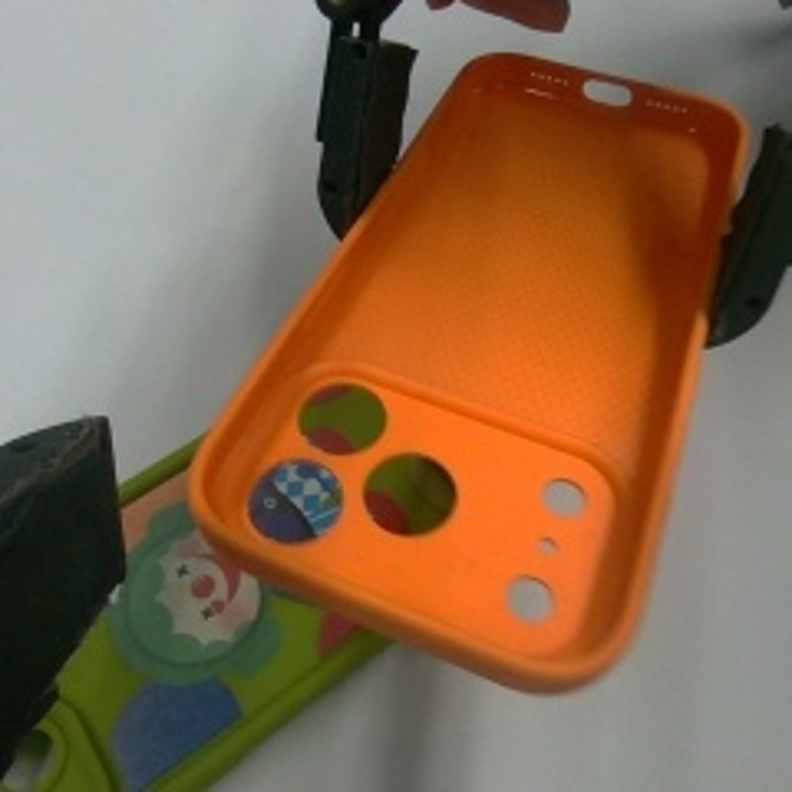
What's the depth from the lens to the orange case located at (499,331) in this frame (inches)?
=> Maybe 5.9 in.
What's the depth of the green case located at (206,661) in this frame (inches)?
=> Maybe 6.7 in.
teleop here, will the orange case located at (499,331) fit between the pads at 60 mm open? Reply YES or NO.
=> NO
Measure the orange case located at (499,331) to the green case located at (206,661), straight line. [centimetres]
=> About 10.4 cm, straight-line.
